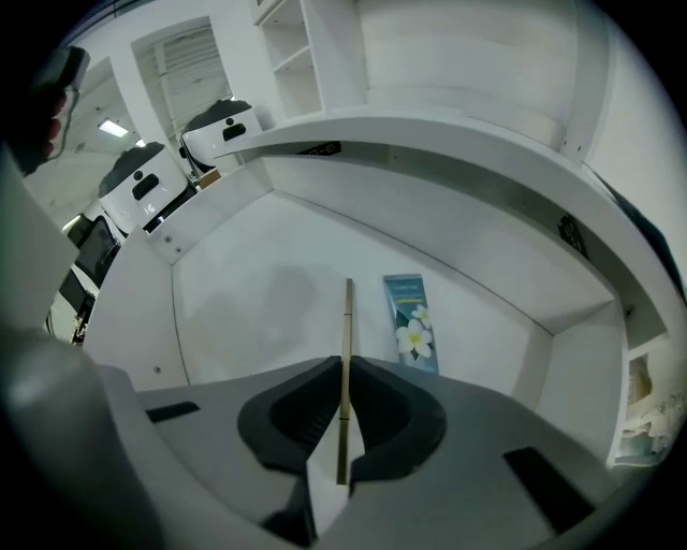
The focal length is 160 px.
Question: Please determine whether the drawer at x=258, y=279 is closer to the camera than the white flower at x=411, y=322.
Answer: no

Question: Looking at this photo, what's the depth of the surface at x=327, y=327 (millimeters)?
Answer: about 139 mm

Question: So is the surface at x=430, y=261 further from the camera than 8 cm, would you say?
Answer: yes

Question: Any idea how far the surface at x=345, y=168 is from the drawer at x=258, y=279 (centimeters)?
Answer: about 16.6 cm

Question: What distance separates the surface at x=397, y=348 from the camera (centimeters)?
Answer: about 11.1 cm

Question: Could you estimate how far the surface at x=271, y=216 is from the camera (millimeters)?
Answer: about 264 mm

